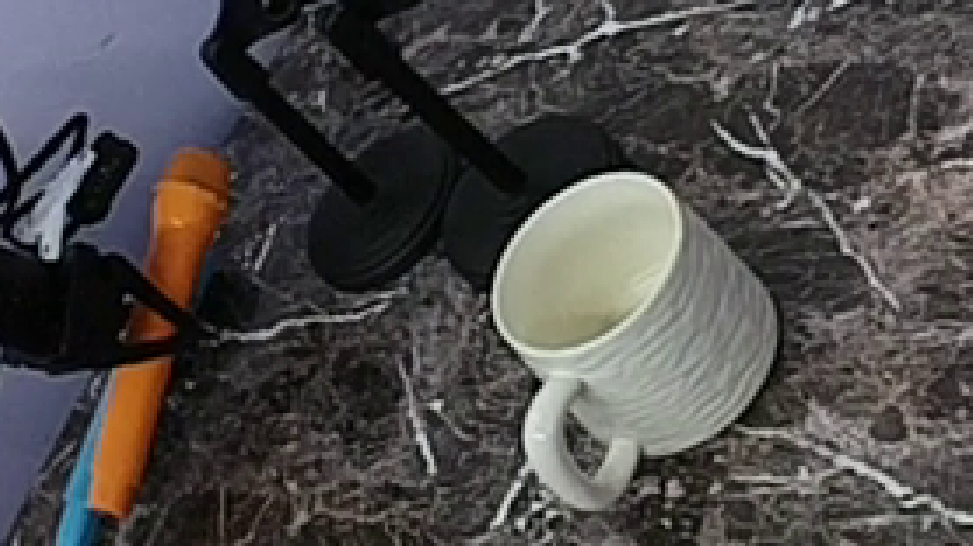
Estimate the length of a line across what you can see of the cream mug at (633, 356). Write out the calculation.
True span ≈ 12.2 cm
Edge pixels: (536, 212), (695, 447)
Apparent span = √((695 − 536)² + (447 − 212)²) = 284 px
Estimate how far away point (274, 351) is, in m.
0.707
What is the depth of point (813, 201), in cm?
55.5
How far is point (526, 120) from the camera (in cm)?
72.1
